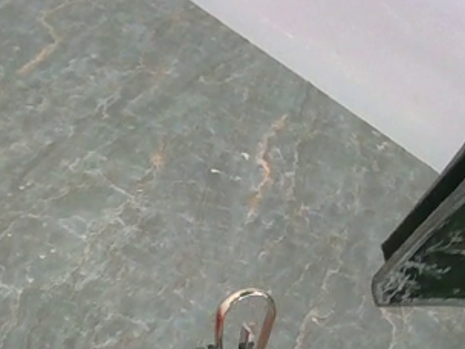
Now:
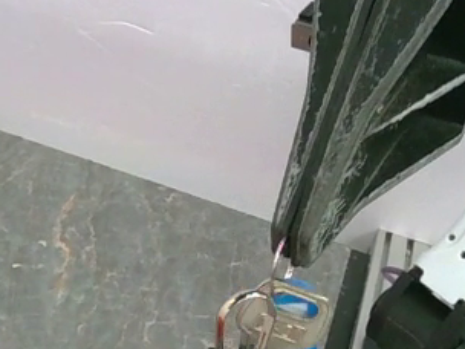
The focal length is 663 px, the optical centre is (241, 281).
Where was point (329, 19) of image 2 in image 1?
moved
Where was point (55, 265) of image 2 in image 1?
[252, 182]
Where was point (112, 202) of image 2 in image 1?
[322, 134]
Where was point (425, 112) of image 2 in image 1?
moved
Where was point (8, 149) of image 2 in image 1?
[233, 49]
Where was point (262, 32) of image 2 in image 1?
out of view
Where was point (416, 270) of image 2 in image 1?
out of view
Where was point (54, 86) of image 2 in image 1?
out of view
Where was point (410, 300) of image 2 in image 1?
out of view
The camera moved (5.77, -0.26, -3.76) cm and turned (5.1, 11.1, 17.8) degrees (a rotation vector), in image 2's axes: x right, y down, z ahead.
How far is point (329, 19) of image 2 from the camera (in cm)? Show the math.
In image 1: it moved, so can't triangulate
Depth by eye ≈ 17.0 cm
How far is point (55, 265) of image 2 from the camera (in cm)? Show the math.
In image 1: (252, 182)
Lens distortion: small
Corrected for the turn = (252, 182) rotated by (-5.1, -11.1, -17.8) degrees = (103, 261)
Shift in x = 103 − 55 = 48 px
Pixels from centre = 103 − 241 = -138 px
Depth = (focal length × move right − pixels from centre × move ahead) / shift = (663 × 5.77 − (-138) × (-3.76)) / 48 = (3825.51 − 518.88) / 48 = 3306.63 / 48 = 68.9 cm
